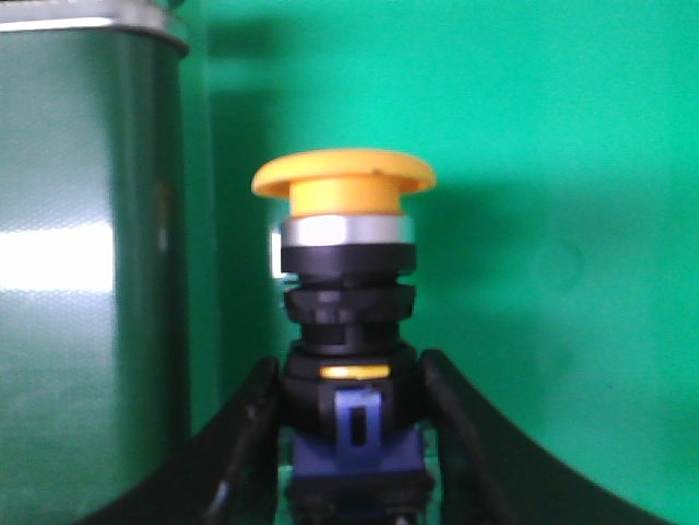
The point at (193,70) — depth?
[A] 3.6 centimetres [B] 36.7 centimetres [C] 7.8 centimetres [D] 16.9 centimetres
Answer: [D] 16.9 centimetres
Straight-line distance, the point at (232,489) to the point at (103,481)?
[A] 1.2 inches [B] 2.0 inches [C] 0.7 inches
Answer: [B] 2.0 inches
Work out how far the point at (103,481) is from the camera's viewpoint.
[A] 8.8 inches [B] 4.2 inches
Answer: [B] 4.2 inches
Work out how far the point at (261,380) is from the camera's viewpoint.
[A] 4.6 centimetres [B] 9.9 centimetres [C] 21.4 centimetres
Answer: [B] 9.9 centimetres
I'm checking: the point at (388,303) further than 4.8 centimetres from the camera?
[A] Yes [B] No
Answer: [A] Yes
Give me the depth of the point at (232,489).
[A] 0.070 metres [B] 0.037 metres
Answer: [A] 0.070 metres
